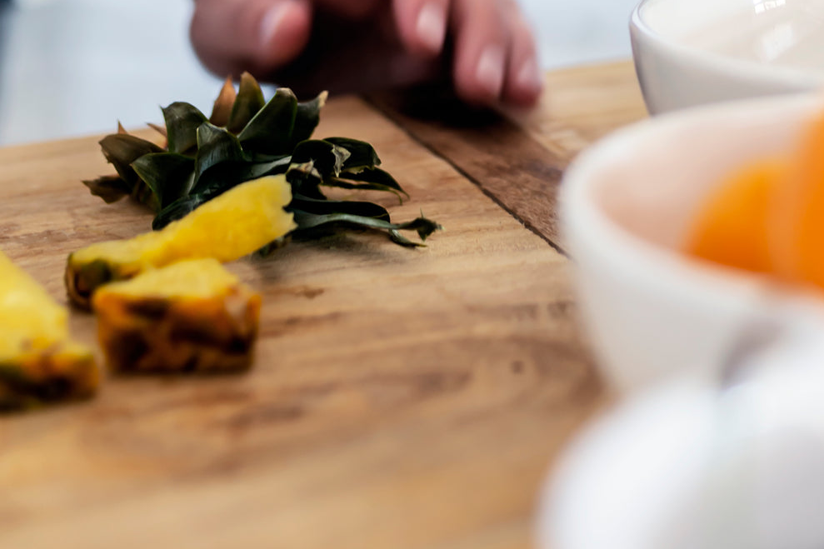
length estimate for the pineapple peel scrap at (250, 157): 12.7 centimetres
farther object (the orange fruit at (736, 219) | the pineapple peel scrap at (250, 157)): the pineapple peel scrap
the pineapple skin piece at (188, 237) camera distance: 58.2 centimetres
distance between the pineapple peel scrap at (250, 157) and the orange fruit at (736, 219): 23.2 centimetres
